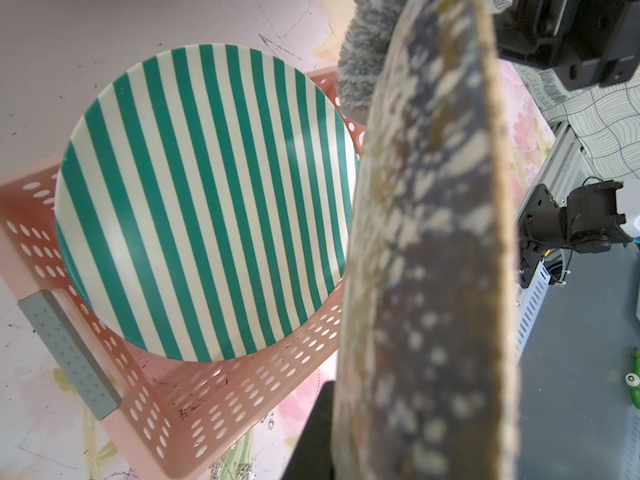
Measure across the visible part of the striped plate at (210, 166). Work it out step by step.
Physical span ≈ 23.2 cm
Edges: (185, 359), (222, 44)
Span in the image = √((222 - 185)² + (359 - 44)²) = 317 px
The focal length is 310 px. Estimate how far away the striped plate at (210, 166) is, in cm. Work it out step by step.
Depth = focal length × physical span / span in the image = 310 × 23.2 / 317 = 22.7 cm
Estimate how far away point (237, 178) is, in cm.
26.1
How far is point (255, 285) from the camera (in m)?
0.29
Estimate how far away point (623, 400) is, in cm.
59.4
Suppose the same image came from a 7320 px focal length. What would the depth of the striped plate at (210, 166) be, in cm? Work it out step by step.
Depth = focal length × physical span / span in the image = 7320 × 23.2 / 317 = 535.7 cm
